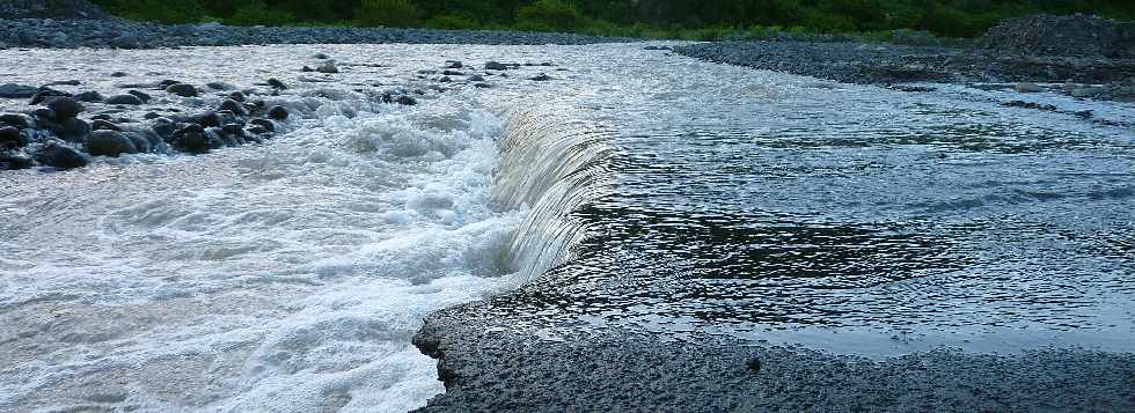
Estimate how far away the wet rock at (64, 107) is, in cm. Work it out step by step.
Edges: (47, 106), (83, 106)
Actual size ≈ 36.4 cm
Apparent size = 83 - 47 = 36 px
Focal length ≈ 900 px
Distance = focal length * actual size / apparent size = 900 * 36.4 / 36 = 910.0 cm
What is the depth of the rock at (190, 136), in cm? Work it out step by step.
Edges: (172, 138), (210, 138)
Actual size ≈ 37.0 cm
Apparent size = 210 - 172 = 38 px
Distance = focal length * actual size / apparent size = 900 * 37.0 / 38 = 876.3 cm
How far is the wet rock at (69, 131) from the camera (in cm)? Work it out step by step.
Edges: (51, 128), (91, 128)
Actual size ≈ 38.2 cm
Apparent size = 91 - 51 = 40 px
Distance = focal length * actual size / apparent size = 900 * 38.2 / 40 = 859.5 cm
